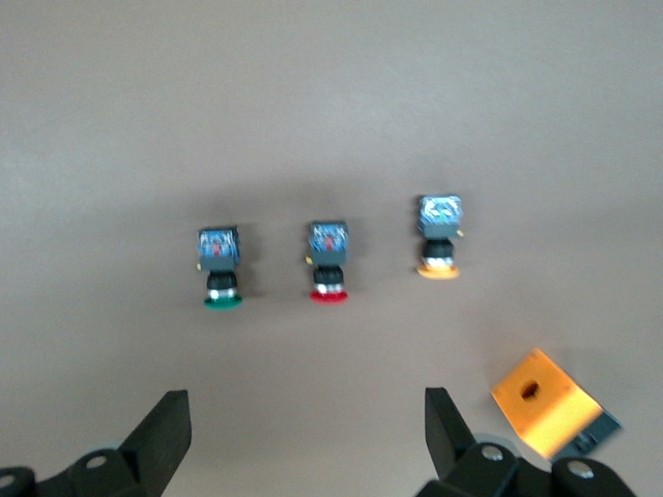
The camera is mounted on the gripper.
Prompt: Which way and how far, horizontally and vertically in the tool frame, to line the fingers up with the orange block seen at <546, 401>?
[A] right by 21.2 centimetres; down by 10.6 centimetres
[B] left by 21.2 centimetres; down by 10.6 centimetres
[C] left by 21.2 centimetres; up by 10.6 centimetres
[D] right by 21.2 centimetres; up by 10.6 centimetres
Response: [A]

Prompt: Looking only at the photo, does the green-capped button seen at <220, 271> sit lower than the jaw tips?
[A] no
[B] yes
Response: [A]

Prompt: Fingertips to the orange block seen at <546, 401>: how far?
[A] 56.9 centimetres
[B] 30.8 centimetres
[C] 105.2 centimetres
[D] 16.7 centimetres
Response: [B]

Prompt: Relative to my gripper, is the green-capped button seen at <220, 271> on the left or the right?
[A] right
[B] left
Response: [B]

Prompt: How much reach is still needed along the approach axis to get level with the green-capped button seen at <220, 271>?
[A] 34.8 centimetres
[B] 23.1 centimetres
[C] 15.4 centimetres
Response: [B]

